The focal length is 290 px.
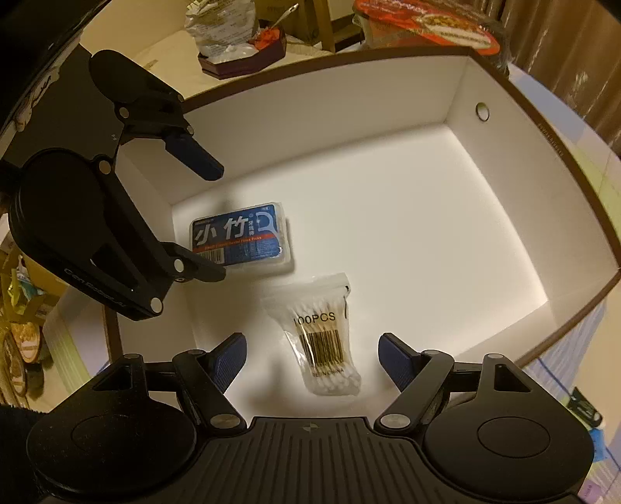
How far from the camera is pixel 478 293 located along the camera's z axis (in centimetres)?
22.2

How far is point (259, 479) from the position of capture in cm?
4.2

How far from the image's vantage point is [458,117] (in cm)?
24.9

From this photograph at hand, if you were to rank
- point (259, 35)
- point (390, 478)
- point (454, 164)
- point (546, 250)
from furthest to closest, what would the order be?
1. point (259, 35)
2. point (454, 164)
3. point (546, 250)
4. point (390, 478)

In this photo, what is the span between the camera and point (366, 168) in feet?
0.891

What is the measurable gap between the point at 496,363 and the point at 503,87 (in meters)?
0.229

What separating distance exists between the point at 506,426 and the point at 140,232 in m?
0.153

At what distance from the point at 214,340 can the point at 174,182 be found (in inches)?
5.82

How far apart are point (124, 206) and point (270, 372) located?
163 millimetres

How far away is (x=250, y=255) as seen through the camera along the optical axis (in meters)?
0.220

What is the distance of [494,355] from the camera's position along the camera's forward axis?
8.2 centimetres

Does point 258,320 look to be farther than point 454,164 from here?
No

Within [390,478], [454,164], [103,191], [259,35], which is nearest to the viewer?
[390,478]

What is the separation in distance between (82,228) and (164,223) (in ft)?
0.546

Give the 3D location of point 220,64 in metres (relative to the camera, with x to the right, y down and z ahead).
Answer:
(-0.274, -0.640, 0.706)

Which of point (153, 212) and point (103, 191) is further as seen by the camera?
point (153, 212)

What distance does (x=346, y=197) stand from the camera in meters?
0.263

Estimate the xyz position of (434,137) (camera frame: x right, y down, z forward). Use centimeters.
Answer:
(13.9, -14.9, 27.8)

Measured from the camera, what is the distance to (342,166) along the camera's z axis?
0.900 feet

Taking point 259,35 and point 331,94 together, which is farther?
point 259,35

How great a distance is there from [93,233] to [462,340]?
25.6cm

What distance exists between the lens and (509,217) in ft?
0.771

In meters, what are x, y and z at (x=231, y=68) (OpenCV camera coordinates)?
(-0.239, -0.626, 0.718)
